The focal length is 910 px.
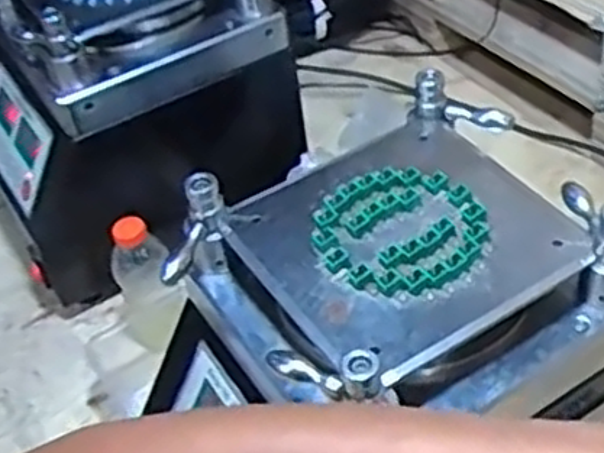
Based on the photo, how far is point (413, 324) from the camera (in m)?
0.492

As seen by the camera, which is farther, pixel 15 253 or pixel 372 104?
pixel 15 253

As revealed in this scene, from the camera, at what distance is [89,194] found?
2.865 ft

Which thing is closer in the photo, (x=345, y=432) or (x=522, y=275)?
(x=345, y=432)

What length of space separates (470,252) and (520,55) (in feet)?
2.604

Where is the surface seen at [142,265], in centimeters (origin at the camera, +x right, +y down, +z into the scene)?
(-13.8, 3.4, 80.7)

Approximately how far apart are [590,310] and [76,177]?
1.628ft

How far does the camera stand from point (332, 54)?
1.222m

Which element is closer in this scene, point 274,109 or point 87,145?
point 87,145

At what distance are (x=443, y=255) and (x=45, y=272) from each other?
490 mm

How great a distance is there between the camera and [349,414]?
327 mm

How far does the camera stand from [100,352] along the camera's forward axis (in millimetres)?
836

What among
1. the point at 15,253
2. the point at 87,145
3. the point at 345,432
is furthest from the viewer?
the point at 15,253

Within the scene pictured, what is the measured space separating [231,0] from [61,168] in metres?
0.216

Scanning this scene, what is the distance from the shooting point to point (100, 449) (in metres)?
0.340

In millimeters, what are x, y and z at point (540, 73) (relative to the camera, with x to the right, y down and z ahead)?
(336, -216, 1265)

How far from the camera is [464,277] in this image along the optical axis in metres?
0.512

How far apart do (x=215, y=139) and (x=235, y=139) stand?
0.024 meters

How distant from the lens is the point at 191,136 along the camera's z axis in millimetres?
888

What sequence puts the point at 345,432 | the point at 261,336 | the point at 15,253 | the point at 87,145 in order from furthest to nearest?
the point at 15,253 → the point at 87,145 → the point at 261,336 → the point at 345,432

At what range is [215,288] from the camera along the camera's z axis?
1.964 ft

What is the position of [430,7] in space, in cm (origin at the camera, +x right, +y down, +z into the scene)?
(19.5, -33.1, 136.8)

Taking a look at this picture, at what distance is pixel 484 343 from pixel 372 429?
0.219 m
